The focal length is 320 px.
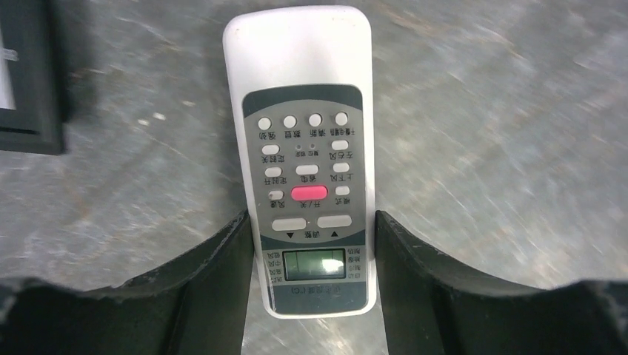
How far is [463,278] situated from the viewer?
2.95 inches

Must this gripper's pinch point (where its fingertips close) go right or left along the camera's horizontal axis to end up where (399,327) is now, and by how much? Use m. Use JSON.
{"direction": "right", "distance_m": 0.027}

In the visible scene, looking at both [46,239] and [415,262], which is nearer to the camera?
[415,262]

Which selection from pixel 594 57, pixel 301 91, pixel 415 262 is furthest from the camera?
pixel 594 57

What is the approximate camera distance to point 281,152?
12.5 centimetres

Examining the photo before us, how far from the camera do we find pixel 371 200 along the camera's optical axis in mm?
133

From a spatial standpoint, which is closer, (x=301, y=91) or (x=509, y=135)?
(x=301, y=91)

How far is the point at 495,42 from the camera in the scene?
13.5 cm

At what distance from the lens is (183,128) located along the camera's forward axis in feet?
0.45

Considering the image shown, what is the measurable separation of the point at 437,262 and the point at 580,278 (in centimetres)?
16.1

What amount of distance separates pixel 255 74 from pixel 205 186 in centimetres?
6.0

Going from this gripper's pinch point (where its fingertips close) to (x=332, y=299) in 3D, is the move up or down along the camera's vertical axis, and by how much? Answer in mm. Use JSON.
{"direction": "down", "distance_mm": 36}

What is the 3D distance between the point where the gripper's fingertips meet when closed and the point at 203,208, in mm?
53

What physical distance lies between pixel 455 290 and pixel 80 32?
6.04 inches

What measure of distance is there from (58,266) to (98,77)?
0.321ft

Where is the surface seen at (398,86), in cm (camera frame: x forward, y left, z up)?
(13.8, -3.4, 4.0)

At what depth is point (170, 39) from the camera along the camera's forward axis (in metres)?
0.12

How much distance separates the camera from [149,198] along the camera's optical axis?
147 millimetres

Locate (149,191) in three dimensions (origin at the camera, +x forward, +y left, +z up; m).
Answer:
(0.146, 0.078, -0.006)

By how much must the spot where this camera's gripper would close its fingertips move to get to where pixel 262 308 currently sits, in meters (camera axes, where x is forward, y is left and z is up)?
(0.026, 0.029, -0.053)

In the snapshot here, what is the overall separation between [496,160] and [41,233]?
220 mm

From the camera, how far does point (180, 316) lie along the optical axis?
64 mm

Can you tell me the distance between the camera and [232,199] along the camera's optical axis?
0.15 meters

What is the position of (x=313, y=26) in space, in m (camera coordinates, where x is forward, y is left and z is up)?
(0.112, 0.002, 0.053)

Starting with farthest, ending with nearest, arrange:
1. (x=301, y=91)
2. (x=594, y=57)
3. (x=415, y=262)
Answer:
(x=594, y=57)
(x=301, y=91)
(x=415, y=262)

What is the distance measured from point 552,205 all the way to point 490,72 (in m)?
0.08

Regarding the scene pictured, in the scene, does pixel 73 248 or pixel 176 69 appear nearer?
pixel 176 69
